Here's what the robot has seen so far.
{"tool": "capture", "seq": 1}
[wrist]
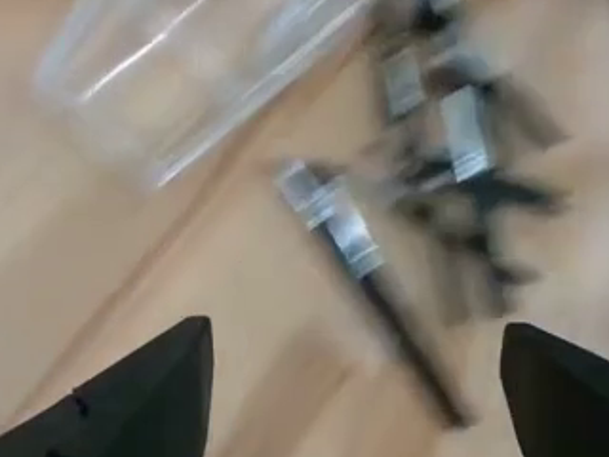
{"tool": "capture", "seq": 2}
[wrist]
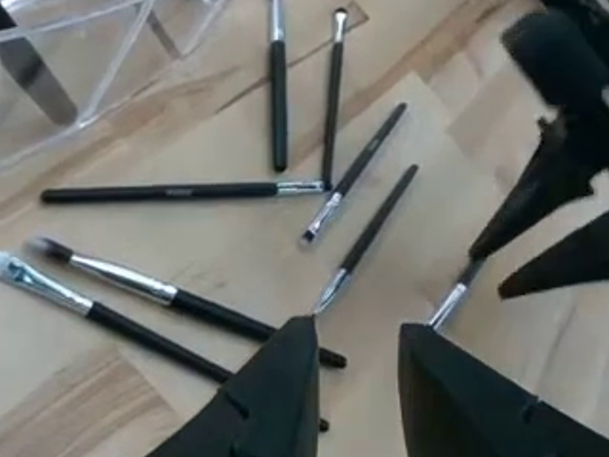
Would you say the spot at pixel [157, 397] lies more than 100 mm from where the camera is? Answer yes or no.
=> yes
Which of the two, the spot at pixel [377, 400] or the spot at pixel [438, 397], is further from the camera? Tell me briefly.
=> The spot at pixel [377, 400], I'd say.
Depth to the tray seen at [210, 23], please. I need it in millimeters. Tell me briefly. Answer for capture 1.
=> The tray seen at [210, 23] sits about 235 mm away.
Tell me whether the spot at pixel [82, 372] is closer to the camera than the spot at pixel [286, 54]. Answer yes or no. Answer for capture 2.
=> yes
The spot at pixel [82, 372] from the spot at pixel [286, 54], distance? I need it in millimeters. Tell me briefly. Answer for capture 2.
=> Close to 211 mm.
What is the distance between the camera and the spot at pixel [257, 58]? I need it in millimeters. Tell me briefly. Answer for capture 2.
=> It's roughly 329 mm from the lens.
